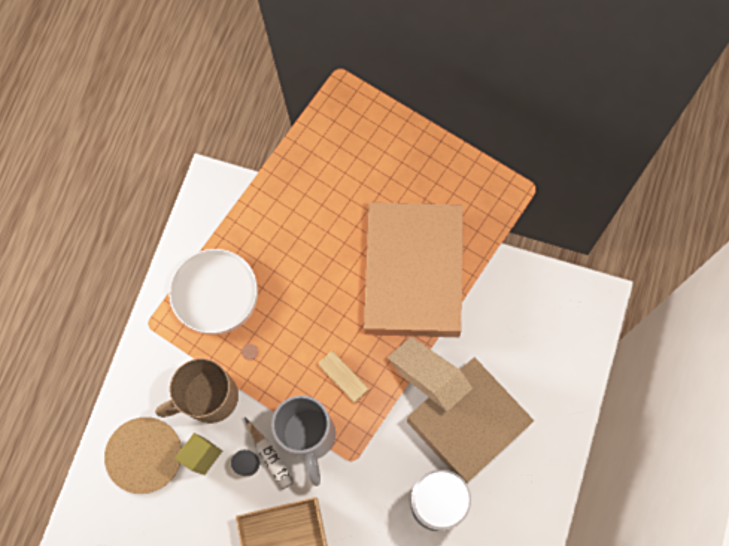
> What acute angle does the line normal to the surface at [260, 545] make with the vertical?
About 0°
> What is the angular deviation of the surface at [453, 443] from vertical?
About 90°
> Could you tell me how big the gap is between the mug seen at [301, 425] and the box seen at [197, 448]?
About 7.7 cm
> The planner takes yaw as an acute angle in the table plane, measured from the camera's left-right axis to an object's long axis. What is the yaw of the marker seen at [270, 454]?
About 57°
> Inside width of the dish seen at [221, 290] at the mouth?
About 11.0 cm
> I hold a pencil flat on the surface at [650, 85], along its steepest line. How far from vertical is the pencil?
About 0°
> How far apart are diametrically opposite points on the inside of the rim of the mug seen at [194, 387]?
About 6.9 cm
